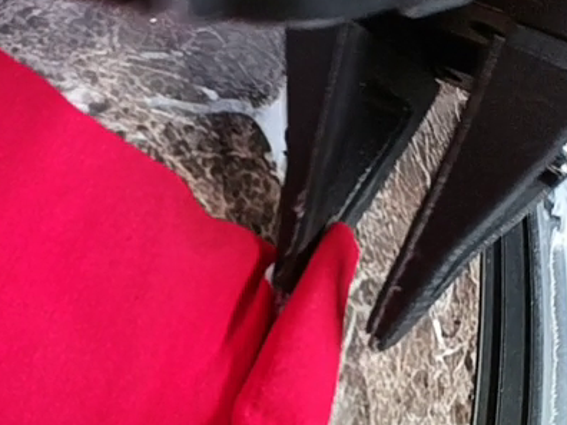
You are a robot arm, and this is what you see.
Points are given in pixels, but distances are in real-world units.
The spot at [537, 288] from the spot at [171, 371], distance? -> 20.2 centimeters
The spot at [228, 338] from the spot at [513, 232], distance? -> 17.7 centimeters
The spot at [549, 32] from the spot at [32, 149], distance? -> 10.6 centimeters
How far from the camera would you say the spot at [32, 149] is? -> 10.0 centimeters
